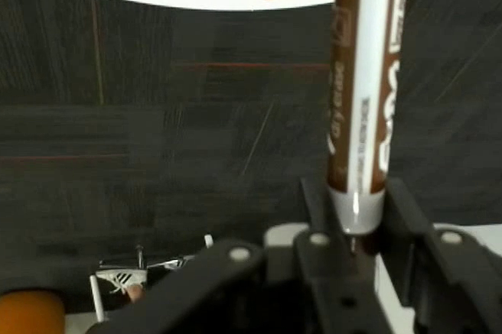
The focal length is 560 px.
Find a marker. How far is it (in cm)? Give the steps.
Pixel: (354, 176)
Edges: (331, 51), (399, 56)
Span in the image = √((399 - 331)² + (56 - 51)²) = 68 px
True span ≈ 1.6 cm
Distance = focal length × true span / span in the image = 560 × 1.6 / 68 = 13.2 cm
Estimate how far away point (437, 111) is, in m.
2.288
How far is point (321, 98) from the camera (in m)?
2.015
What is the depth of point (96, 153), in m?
2.135
